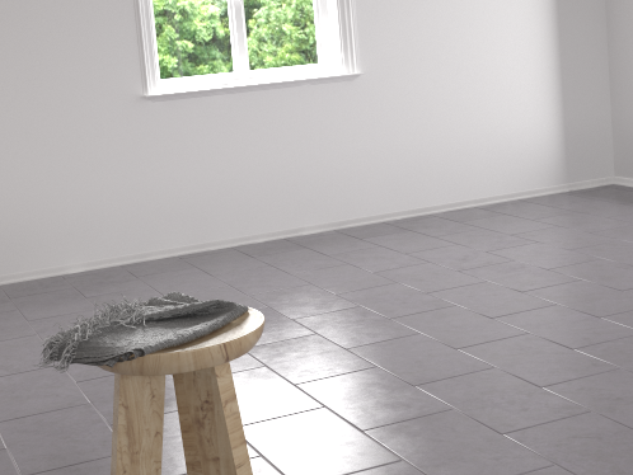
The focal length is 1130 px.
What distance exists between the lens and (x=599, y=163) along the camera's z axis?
275 inches

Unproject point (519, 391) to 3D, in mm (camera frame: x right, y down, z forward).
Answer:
(614, 465, 3454)

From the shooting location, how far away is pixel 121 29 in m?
5.68

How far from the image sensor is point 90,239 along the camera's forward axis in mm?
5773

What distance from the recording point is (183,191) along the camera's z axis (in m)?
5.93

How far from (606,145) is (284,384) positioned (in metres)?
3.93

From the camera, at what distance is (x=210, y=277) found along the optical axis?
17.6ft

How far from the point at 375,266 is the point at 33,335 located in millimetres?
1616

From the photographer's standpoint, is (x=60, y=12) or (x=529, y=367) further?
(x=60, y=12)

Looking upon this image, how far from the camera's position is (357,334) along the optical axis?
4.21m

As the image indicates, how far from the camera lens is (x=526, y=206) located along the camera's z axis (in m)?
6.53

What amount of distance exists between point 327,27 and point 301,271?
166 centimetres

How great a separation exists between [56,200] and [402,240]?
1773 millimetres

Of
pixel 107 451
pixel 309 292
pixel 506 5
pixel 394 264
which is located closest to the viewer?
pixel 107 451

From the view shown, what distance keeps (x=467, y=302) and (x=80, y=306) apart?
1.72m

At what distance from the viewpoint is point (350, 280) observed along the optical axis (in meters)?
5.08

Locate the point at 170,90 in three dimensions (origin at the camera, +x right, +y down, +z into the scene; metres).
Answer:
(-0.78, -0.79, 6.00)

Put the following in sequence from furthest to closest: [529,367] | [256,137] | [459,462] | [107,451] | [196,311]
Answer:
[256,137]
[529,367]
[107,451]
[459,462]
[196,311]

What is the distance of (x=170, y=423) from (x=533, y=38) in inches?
160

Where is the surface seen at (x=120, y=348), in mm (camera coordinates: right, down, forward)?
(-430, 242, 2493)

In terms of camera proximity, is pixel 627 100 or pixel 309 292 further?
pixel 627 100

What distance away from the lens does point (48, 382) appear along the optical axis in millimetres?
3952
